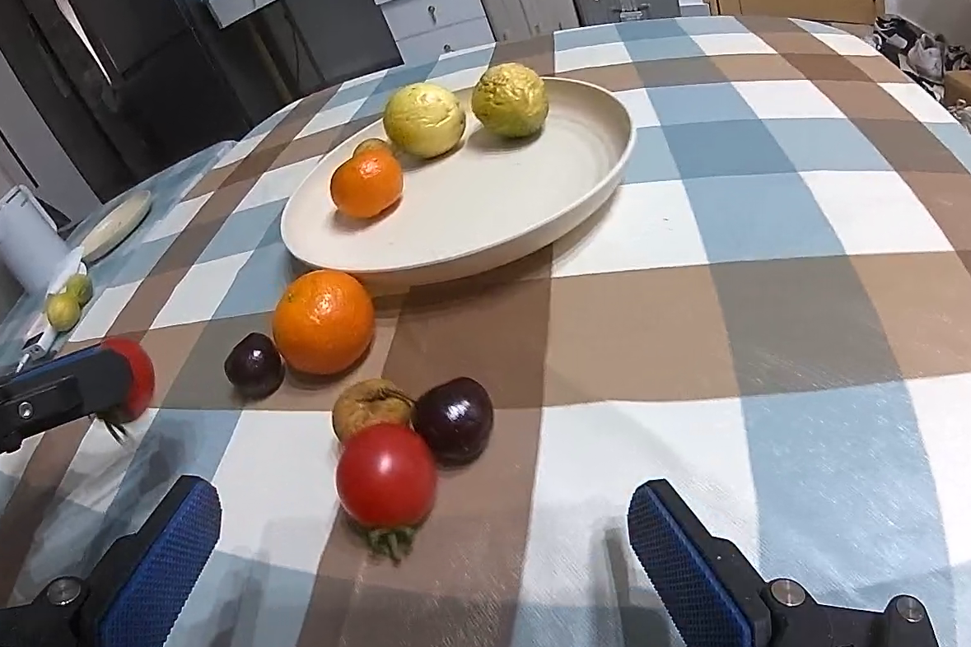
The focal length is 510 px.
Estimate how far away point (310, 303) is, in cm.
18.9
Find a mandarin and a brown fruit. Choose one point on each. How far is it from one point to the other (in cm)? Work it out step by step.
Mandarin: at (366, 183), depth ≈ 25.9 cm
Brown fruit: at (370, 407), depth ≈ 16.0 cm
Difference across the image ≈ 10.7 cm
Depth difference = 25.9 - 16.0 = 9.9 cm
Distance = sqrt(difference across the image^2 + depth difference^2) = sqrt(10.7^2 + 9.9^2) = 14.6 cm
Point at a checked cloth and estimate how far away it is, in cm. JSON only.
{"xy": [811, 353], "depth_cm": 13.3}
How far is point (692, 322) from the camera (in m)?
0.16
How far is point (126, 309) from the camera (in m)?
0.35
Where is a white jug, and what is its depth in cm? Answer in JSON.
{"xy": [22, 248], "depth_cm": 82.4}
